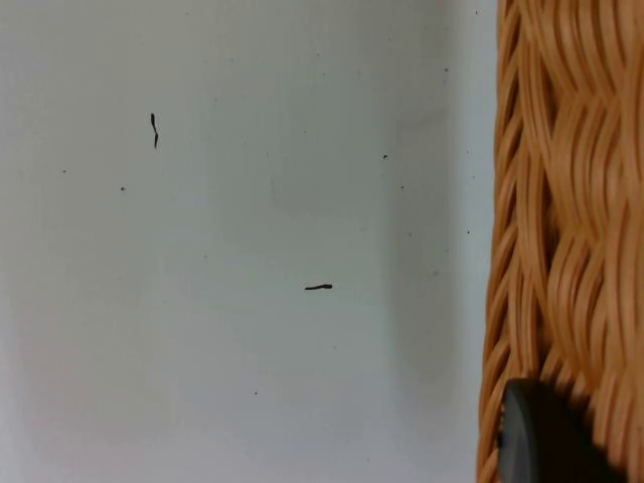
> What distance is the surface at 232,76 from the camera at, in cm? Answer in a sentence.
The depth is 26.9 cm.
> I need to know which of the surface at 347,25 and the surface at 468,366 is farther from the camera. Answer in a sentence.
It's the surface at 468,366.
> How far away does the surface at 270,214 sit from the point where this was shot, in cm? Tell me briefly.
Roughly 28.2 cm.
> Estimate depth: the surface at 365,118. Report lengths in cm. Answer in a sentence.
The camera is 30.0 cm from the surface at 365,118.
